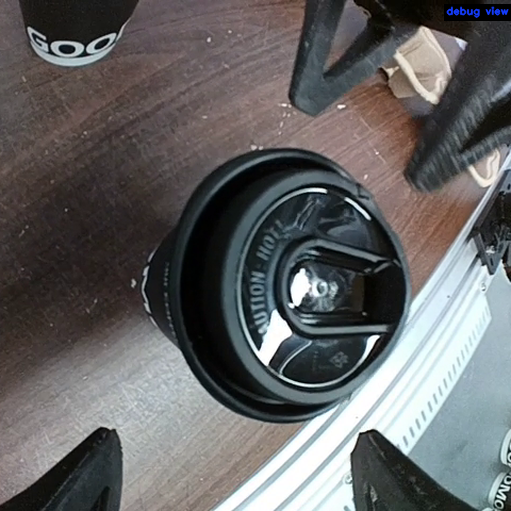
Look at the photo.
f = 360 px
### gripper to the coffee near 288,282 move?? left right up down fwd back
right: 13 millimeters, then up: 42 millimeters, then forward: 24 millimeters

